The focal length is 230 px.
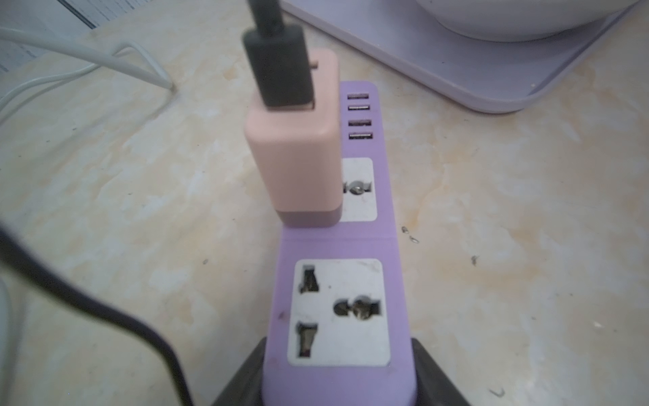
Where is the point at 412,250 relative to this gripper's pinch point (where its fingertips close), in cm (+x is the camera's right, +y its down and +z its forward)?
(4.2, -3.1, 1.8)

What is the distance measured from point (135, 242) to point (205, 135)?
0.268 feet

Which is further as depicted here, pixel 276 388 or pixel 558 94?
pixel 558 94

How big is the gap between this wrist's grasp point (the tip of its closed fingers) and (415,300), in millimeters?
41

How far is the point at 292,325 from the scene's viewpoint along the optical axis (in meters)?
0.07

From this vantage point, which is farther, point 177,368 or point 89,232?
point 89,232

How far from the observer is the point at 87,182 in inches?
6.24

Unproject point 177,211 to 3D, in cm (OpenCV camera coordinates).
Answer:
(-9.2, 0.2, 13.9)

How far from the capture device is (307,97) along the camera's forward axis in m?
0.06

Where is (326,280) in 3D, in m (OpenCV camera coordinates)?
(-0.001, 0.023, 0.076)

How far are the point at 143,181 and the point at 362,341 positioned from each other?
0.17 m

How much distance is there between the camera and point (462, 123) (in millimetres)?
148

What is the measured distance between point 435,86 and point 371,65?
57 millimetres

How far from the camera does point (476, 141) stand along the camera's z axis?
141mm

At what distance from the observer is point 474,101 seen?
0.15 m

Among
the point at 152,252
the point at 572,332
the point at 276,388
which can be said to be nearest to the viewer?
the point at 276,388

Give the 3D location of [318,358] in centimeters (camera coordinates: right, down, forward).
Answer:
(-0.3, 4.0, 6.5)

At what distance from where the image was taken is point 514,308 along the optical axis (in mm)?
97

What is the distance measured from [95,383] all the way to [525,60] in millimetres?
310

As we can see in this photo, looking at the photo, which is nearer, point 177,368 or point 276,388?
point 276,388

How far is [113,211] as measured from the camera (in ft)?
0.47

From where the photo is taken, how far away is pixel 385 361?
0.211 feet

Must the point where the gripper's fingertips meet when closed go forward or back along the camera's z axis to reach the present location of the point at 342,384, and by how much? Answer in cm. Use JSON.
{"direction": "back", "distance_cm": 3.3}

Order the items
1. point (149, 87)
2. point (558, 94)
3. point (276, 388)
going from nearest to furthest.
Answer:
point (276, 388), point (558, 94), point (149, 87)

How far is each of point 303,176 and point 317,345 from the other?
4.6 centimetres

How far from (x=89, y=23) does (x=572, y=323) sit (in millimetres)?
556

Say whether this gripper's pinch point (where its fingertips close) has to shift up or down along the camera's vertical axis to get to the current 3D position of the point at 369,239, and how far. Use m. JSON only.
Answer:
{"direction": "up", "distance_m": 0.040}
